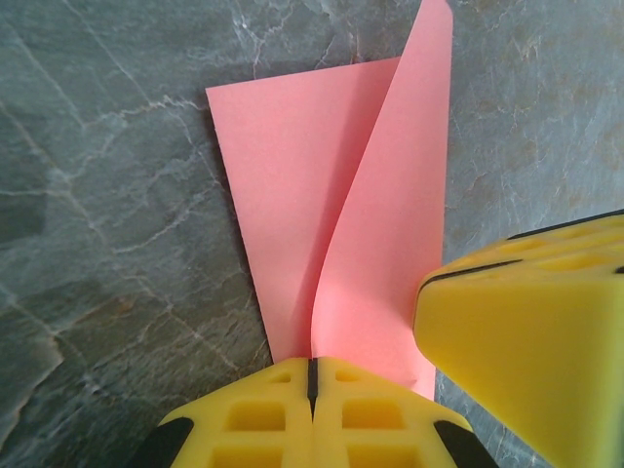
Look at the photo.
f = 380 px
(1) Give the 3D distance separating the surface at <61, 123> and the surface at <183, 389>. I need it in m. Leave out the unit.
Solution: 0.051
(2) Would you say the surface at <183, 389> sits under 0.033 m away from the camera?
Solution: no
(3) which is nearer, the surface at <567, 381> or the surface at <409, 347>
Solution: surface at <567, 381>
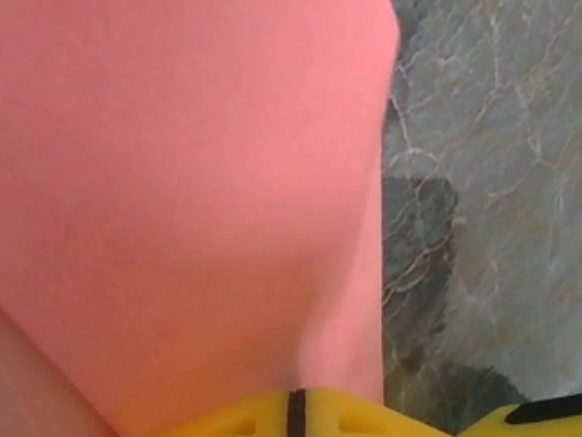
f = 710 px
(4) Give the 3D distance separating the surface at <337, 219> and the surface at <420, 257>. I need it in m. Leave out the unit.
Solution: 0.027
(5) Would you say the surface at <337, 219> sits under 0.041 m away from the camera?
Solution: no
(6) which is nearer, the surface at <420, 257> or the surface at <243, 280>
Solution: surface at <243, 280>
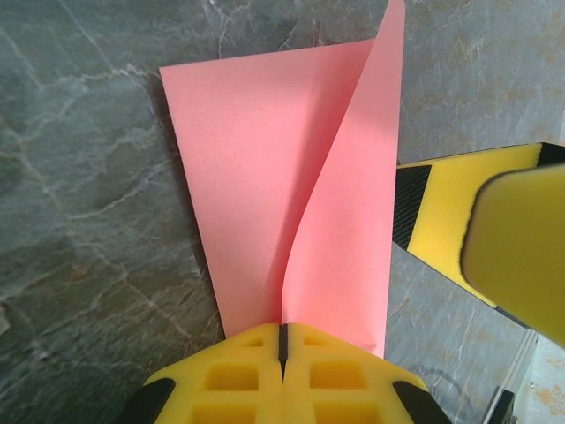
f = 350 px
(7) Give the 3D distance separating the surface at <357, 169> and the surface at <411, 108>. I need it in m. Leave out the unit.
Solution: 0.051
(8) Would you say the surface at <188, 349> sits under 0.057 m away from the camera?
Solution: no
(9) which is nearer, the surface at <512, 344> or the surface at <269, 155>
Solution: surface at <269, 155>
